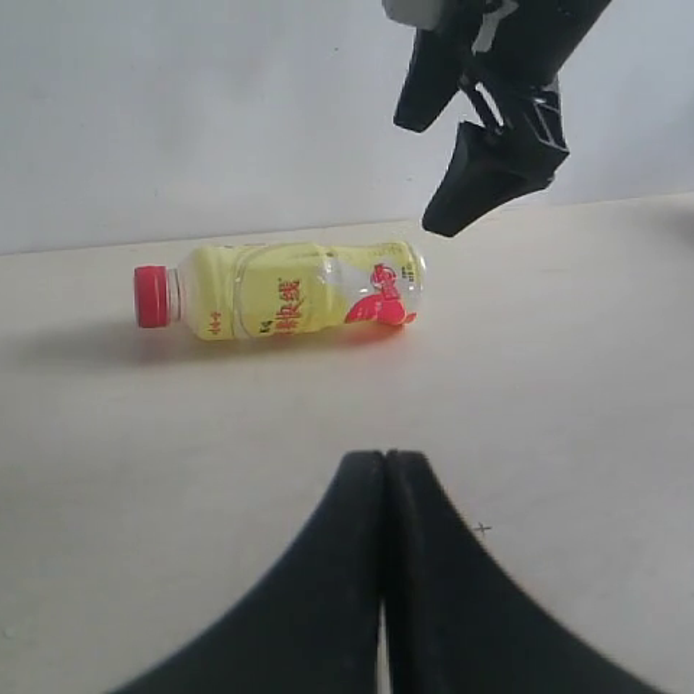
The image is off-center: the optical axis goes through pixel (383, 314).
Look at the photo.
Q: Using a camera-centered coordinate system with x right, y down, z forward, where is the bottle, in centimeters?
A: (-9.8, -1.4, 46.3)
